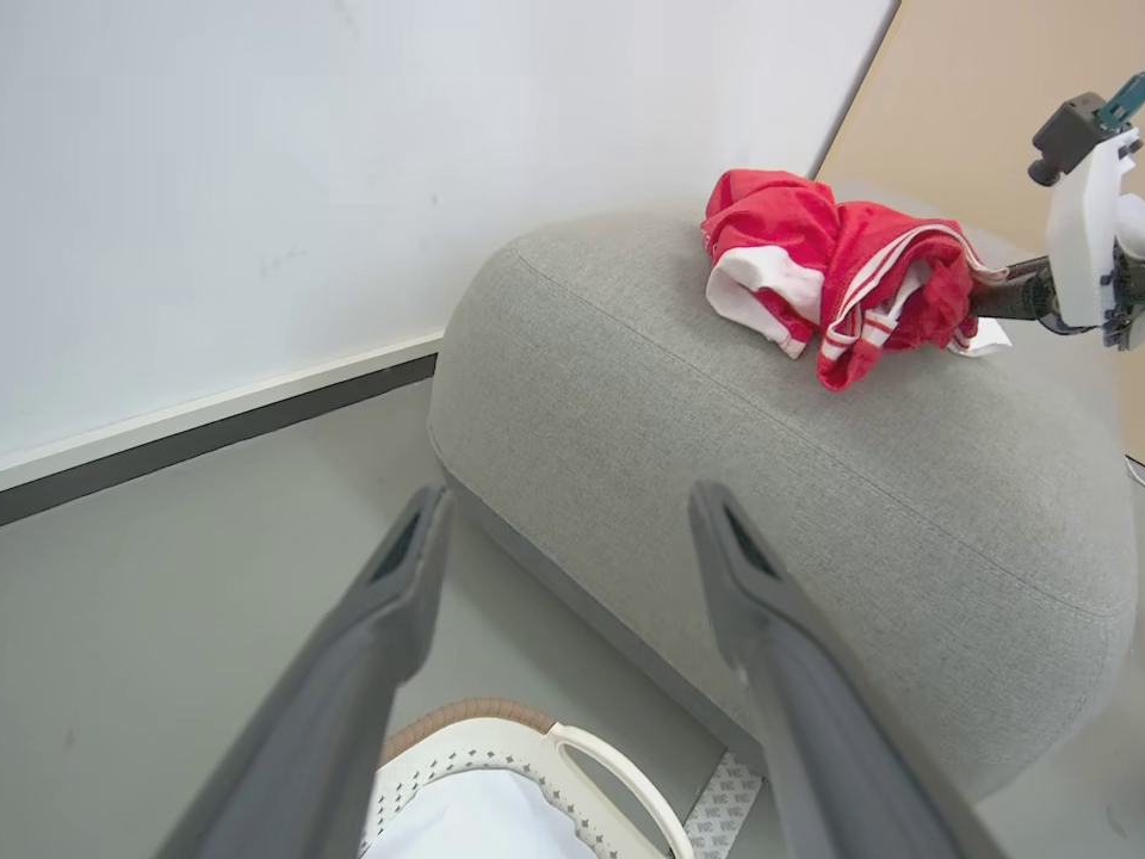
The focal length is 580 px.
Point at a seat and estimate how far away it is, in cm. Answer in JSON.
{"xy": [810, 476], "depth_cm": 37.6}
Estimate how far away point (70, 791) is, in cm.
38.3
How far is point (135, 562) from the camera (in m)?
0.524
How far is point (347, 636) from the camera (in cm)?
7.6
